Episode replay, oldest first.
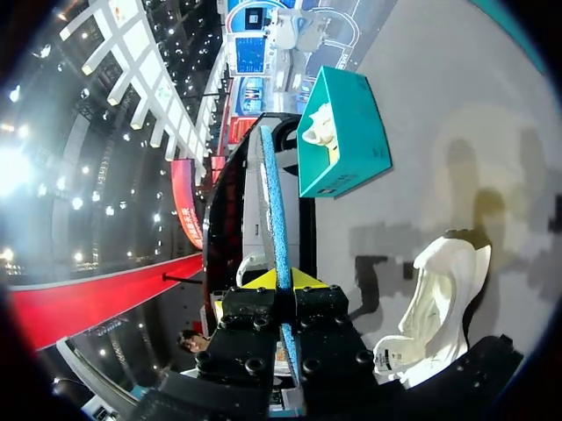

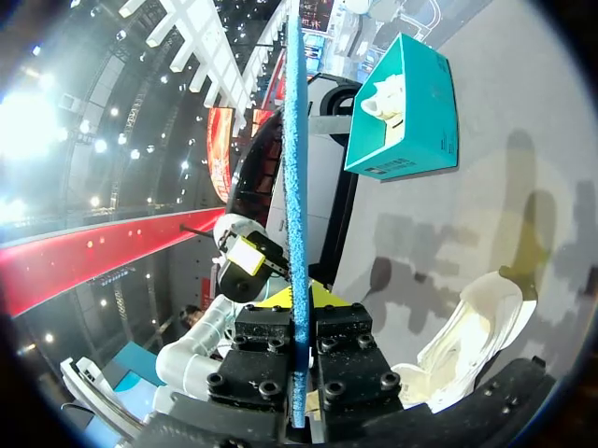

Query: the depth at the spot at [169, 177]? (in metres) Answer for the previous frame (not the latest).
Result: 5.7 m
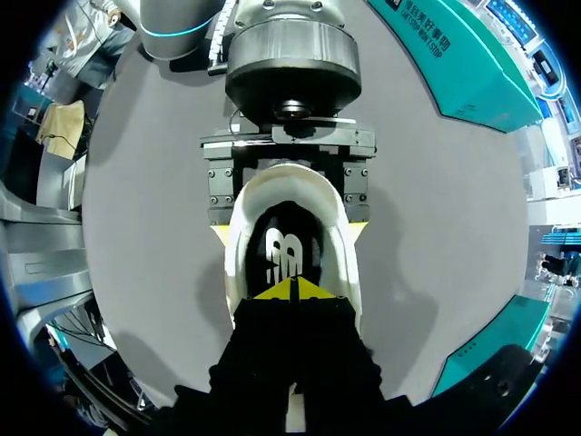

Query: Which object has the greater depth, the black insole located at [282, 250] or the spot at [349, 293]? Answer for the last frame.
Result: The black insole located at [282, 250]
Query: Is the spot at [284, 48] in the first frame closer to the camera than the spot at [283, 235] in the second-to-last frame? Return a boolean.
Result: False
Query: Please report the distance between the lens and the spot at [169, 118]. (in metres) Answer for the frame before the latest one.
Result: 4.2 m
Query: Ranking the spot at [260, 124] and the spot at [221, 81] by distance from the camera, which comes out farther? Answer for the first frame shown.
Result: The spot at [221, 81]
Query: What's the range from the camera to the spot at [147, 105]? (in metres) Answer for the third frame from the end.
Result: 4.2 m
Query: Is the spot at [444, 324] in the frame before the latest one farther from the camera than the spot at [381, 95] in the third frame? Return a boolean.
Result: True
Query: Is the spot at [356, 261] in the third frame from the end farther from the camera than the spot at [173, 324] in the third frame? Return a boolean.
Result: True
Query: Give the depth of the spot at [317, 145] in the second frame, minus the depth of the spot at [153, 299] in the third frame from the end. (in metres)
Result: -1.9 m
